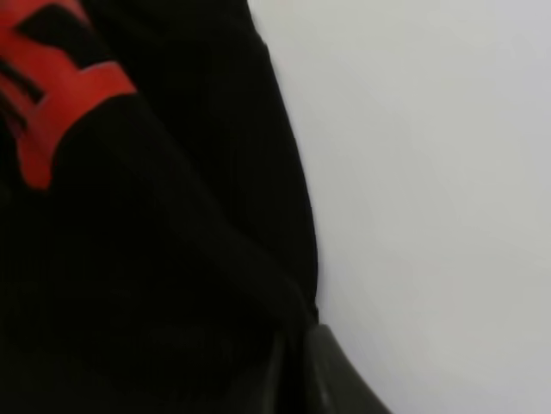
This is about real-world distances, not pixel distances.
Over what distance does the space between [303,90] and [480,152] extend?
85mm

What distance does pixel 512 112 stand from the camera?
0.766 feet

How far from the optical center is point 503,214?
23.6 cm

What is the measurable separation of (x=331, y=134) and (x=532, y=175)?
97mm

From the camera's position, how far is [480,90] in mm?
229

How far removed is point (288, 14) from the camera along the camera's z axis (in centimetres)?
20.9

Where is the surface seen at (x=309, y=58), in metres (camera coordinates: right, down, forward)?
(0.015, -0.062, 0.212)

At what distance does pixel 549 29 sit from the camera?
0.235m

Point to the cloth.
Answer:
(156, 241)

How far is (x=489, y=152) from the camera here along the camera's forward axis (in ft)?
0.763

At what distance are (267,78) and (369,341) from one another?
0.388 feet

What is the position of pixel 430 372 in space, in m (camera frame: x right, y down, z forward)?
(0.070, 0.071, 0.231)

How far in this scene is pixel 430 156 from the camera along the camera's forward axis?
22.7cm

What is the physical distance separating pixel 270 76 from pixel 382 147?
56 mm

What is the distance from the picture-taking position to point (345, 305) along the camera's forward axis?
222 millimetres
